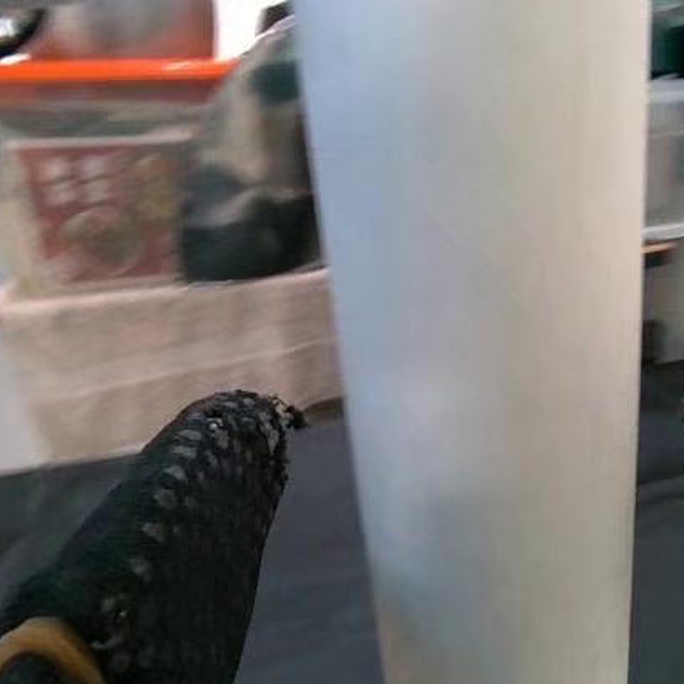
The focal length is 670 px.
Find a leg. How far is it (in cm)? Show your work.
Pixel: (478, 365)
Edge pixels: (343, 372), (638, 372)
Size in the image = 638 − 343 = 295 px
True size ≈ 3.4 cm
Distance from the camera = focal length × true size ÷ size in the image = 670 × 3.4 ÷ 295 = 7.7 cm
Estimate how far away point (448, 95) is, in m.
0.062
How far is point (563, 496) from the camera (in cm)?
7.7
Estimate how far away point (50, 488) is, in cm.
48.1
